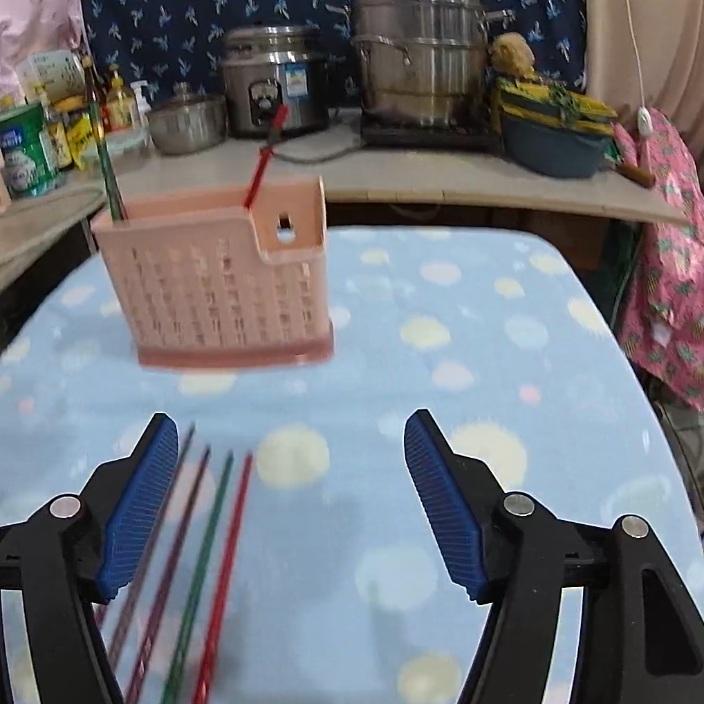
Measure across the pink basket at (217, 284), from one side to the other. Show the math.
Actual size ≈ 15.7 cm
Edges: (206, 188), (219, 367)
Apparent size = √((219 − 206)² + (367 − 188)²) = 179 px
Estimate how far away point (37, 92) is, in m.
0.809
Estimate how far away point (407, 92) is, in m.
0.702
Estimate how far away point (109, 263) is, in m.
0.330
